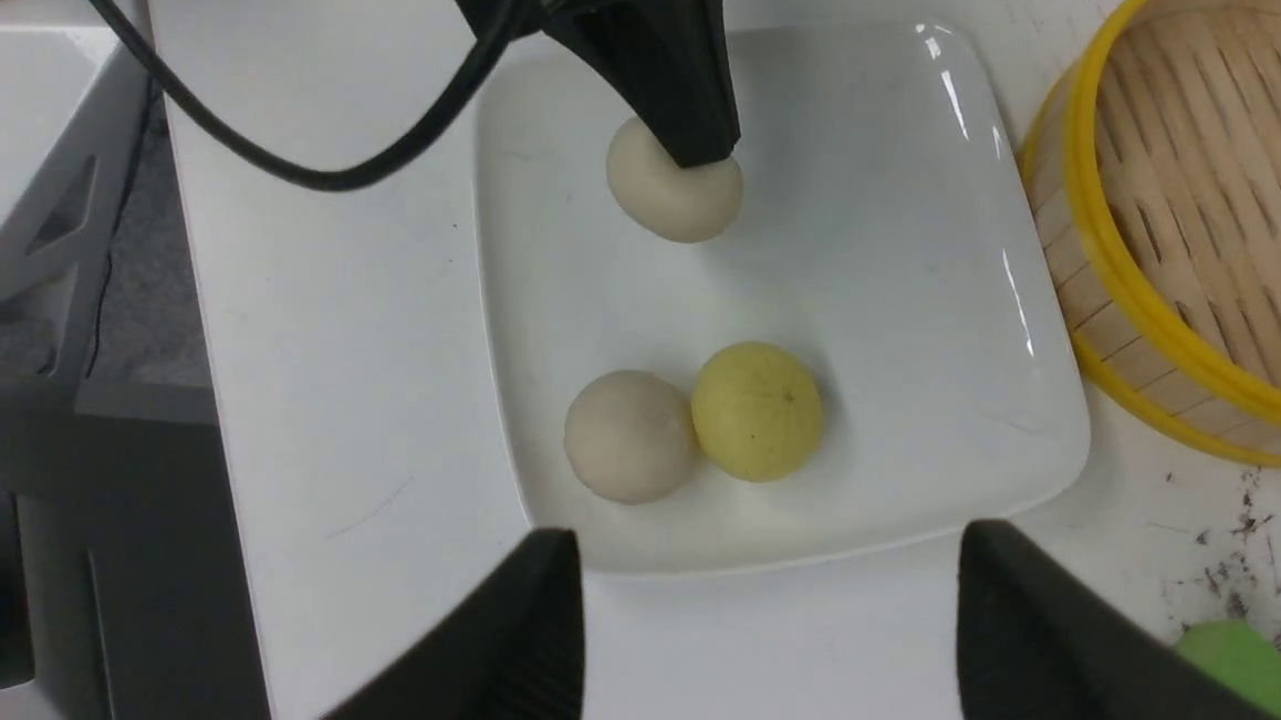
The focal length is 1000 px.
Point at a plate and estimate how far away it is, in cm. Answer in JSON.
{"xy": [872, 268], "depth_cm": 44.8}
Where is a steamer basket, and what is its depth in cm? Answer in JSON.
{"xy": [1221, 146], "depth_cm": 46.4}
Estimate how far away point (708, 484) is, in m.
0.408
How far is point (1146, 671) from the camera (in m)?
0.082
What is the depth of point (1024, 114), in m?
0.490
